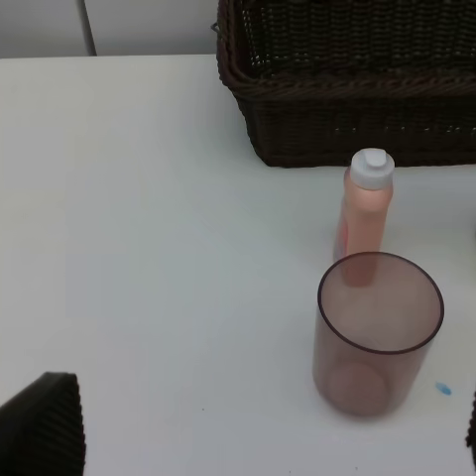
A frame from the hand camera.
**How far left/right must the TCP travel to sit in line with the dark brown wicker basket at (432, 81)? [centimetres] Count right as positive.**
12.8

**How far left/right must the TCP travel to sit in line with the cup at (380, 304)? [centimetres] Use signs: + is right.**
7.4

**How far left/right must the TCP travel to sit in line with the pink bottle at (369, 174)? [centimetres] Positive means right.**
6.8

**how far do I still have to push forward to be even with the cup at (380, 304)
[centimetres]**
23.8

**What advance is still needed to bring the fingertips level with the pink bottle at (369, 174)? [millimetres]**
273

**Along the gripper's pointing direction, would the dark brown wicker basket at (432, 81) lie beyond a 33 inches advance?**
No.

